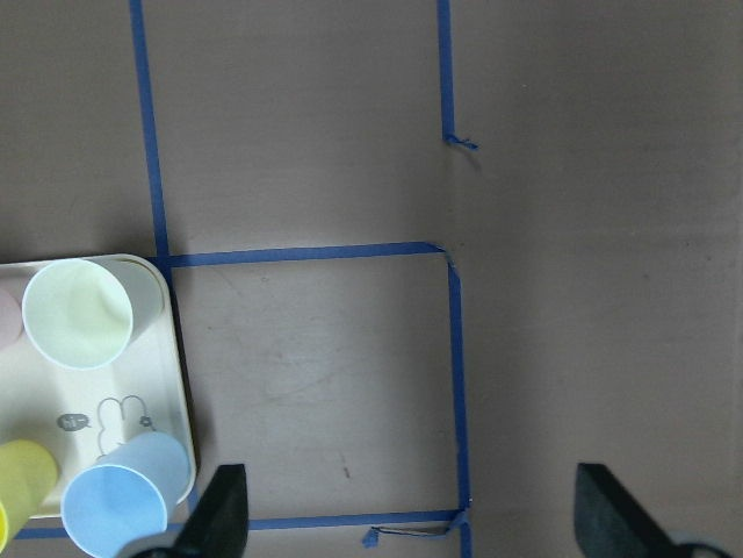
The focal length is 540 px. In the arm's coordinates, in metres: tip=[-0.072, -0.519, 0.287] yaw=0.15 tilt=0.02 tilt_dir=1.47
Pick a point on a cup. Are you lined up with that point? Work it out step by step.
Cup: pixel (117, 502)
Spot straight below the gripper: (390, 316)
Offset right in the picture ~ -0.226 m
Offset up in the picture ~ -0.145 m
Picture right, in the arm's axes = (cos(yaw), sin(yaw)) = (cos(0.15), sin(0.15)) = (0.989, 0.149)
Picture up, in the arm's axes = (-sin(yaw), cos(yaw)) = (-0.149, 0.989)
Move = offset right * picture right + offset up * picture up = -0.226 * (0.989, 0.149) + (-0.145) * (-0.149, 0.989) = (-0.202, -0.177) m
New position = tip + move = (-0.072, -0.519) + (-0.202, -0.177) = (-0.274, -0.696) m
Distance to move = sqrt((-0.202)**2 + (-0.177)**2) = 0.269 m
Lined up (within 0.02 m)? 0.269 >= 0.02, so no
